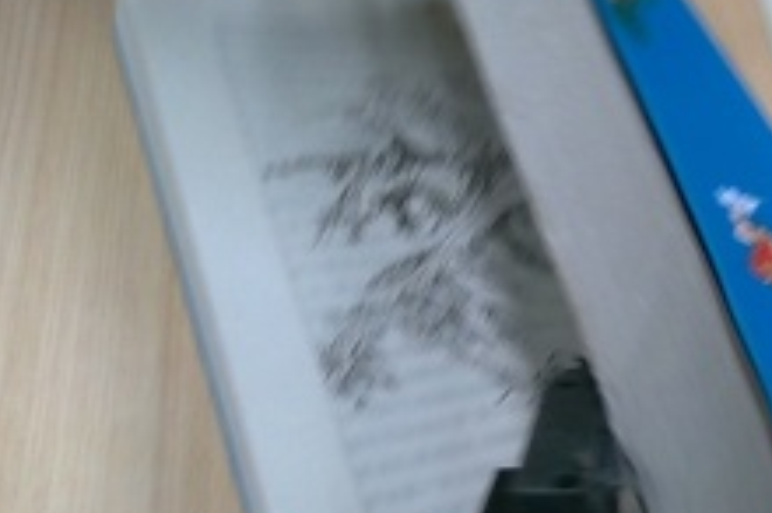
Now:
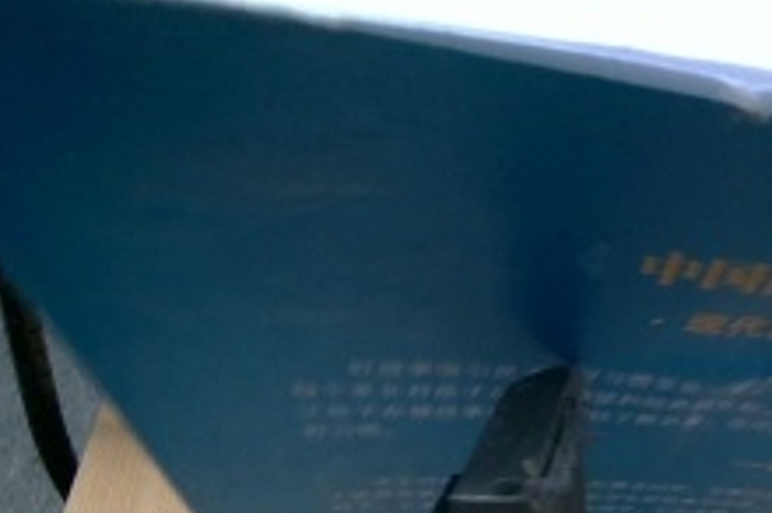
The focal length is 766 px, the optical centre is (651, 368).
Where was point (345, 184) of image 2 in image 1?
moved
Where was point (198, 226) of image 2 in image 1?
moved
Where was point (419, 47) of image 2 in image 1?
moved
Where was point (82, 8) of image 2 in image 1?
moved
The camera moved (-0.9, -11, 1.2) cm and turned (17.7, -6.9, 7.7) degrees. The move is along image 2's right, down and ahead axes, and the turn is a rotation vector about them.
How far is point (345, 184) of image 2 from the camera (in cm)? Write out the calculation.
Match in image 1: it moved, so can't triangulate
Depth by eye ≈ 8.6 cm
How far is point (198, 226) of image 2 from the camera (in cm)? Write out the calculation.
Match in image 1: it moved, so can't triangulate
Depth by eye ≈ 8.9 cm
